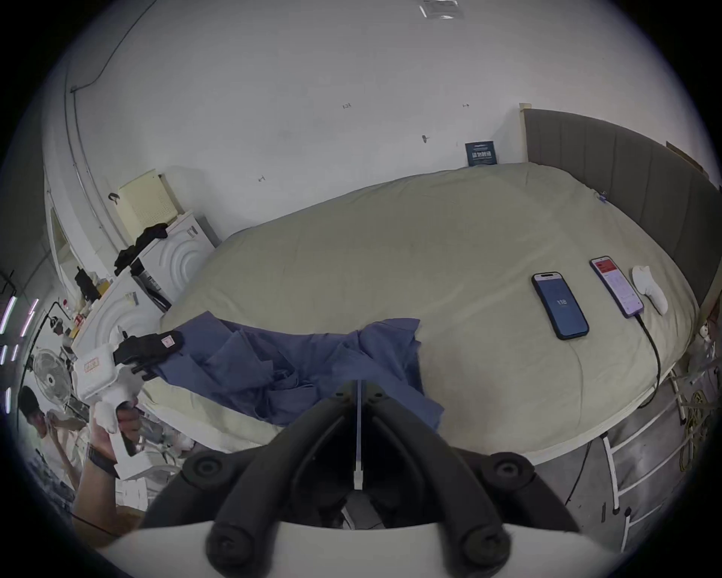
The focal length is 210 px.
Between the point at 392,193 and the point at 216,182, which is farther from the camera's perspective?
the point at 216,182

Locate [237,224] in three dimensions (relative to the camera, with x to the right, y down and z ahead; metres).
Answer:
(-0.900, -0.473, 1.342)

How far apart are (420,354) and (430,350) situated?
1.7 cm

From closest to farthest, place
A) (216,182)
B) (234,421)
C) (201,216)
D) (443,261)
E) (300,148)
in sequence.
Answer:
(234,421) → (443,261) → (300,148) → (216,182) → (201,216)

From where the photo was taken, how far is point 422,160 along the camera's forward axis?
3.243ft

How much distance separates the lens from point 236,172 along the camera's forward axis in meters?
1.079

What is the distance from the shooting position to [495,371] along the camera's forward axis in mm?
252

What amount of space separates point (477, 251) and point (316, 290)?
0.387m

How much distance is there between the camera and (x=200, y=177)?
1.083 m

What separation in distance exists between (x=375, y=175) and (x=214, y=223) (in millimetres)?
1237

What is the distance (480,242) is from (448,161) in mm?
811

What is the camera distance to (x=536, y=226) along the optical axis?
0.414 metres

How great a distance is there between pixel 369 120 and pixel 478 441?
1.253 meters

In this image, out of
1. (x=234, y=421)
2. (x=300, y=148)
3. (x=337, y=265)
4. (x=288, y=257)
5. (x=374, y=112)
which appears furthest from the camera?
(x=300, y=148)

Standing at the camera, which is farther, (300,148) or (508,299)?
(300,148)

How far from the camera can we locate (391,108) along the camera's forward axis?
0.814m

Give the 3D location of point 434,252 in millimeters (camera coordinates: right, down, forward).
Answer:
(170, -86, 472)

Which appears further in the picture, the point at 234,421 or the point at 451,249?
the point at 451,249

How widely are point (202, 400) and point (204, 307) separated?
41.5cm

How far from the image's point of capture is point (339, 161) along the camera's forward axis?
103.2 cm

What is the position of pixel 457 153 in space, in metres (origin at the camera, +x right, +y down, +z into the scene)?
(0.520, -0.734, 0.929)

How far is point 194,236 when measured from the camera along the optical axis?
3.811 ft

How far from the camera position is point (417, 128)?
0.871 m
